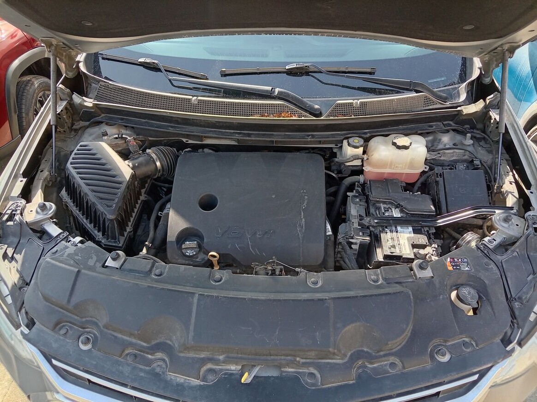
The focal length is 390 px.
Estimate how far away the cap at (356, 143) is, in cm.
125.0
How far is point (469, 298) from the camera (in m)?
0.92
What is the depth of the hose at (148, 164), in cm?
117.0
